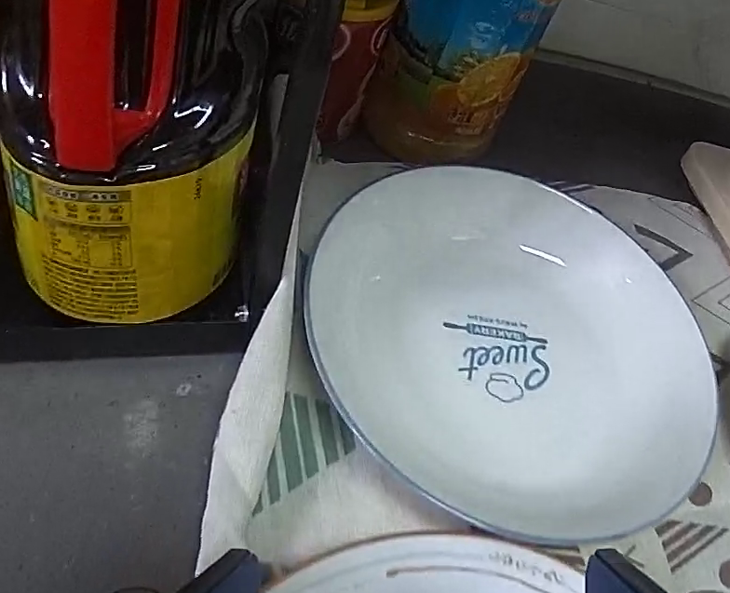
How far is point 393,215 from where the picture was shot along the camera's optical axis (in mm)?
330

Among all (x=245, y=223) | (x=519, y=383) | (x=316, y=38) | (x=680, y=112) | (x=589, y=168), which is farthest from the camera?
(x=680, y=112)

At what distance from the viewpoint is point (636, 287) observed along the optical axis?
34.7 cm

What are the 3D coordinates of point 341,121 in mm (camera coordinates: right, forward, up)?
(-15, 389, 101)

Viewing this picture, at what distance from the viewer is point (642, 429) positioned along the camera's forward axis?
0.310m

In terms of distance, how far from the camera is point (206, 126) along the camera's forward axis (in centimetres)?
22.0

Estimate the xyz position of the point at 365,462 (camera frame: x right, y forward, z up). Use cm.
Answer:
(0.0, 27.9, -6.8)

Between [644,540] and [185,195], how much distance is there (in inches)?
9.63

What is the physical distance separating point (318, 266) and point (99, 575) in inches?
5.95

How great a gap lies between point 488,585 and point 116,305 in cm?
17.5

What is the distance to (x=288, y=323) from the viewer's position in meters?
0.266

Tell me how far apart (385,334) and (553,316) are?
0.321 feet

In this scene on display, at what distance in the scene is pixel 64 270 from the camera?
9.55 inches

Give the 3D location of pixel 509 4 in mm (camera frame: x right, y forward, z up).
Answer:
(69, 319, 148)

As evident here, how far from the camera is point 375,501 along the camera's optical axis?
267 mm

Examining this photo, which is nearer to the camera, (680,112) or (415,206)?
(415,206)

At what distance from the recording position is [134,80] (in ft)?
0.682

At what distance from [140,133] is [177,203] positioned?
2.9 centimetres

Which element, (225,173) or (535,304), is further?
(535,304)

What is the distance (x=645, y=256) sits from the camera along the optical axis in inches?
13.80

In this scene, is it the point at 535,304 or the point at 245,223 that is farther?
the point at 535,304

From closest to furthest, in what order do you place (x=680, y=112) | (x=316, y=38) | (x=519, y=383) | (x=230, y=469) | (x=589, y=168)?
(x=316, y=38) → (x=230, y=469) → (x=519, y=383) → (x=589, y=168) → (x=680, y=112)

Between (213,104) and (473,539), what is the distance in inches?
6.91
